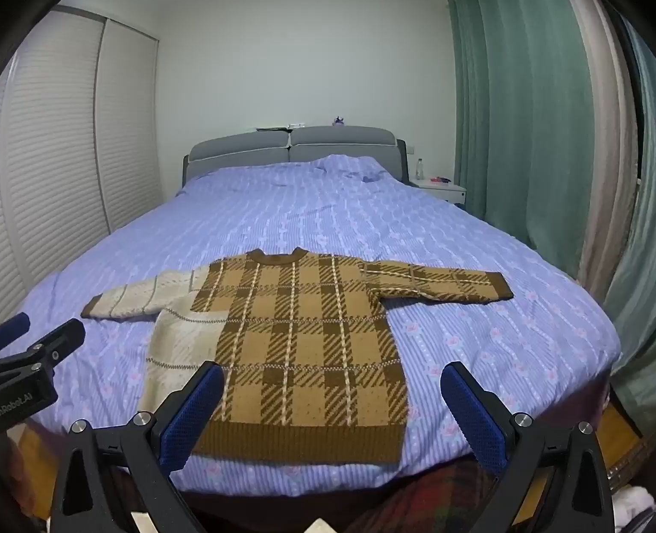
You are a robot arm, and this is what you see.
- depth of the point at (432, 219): 83.8 centimeters
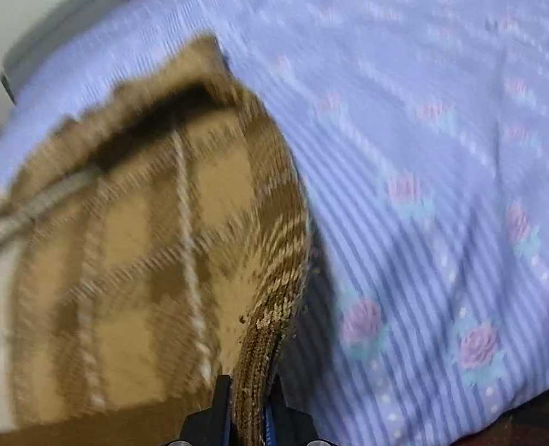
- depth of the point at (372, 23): 28.3 centimeters
